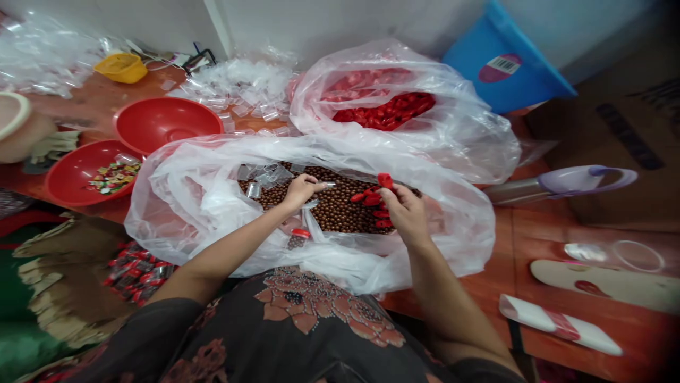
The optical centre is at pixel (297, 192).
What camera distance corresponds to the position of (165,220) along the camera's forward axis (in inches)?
14.51

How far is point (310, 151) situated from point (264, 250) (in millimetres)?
310

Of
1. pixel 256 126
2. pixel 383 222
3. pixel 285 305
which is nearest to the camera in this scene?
pixel 285 305

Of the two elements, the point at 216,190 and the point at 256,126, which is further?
the point at 256,126

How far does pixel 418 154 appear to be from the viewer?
0.376m

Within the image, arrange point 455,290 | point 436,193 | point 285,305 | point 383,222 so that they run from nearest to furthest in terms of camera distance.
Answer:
1. point 285,305
2. point 455,290
3. point 436,193
4. point 383,222

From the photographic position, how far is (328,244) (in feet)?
1.187

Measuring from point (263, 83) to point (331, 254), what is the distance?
71.4 cm

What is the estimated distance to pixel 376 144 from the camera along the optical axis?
35.2 cm

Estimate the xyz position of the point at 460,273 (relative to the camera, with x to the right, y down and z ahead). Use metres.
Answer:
(0.300, 0.198, 0.307)

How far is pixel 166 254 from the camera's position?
32.0cm

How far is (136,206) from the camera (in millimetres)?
346

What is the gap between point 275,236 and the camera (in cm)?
37.1

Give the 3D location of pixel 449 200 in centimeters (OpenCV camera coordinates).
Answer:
(27.8, 2.1, 30.4)

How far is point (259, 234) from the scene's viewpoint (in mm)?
307

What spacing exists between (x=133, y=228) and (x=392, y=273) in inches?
20.52

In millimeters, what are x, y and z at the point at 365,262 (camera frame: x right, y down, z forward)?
(133, 182, 326)

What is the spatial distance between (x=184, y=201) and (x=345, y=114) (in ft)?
1.714

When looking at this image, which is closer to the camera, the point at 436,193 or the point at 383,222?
the point at 436,193

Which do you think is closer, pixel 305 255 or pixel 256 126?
pixel 305 255

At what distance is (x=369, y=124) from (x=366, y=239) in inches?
16.79

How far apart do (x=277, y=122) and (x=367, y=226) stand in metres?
0.507

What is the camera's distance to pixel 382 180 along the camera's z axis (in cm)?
29.4
